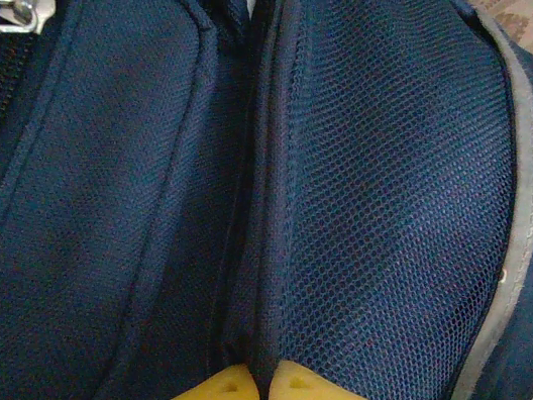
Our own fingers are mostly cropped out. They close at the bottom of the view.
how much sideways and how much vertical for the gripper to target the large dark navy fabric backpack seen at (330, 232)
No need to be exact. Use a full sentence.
Getting the TCP in line with the large dark navy fabric backpack takes 0.02 meters right and 0.03 meters up.

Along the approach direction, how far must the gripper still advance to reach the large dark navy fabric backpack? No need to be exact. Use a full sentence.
Along the tool axis, the large dark navy fabric backpack sits beyond the tool tip by 0.02 meters.

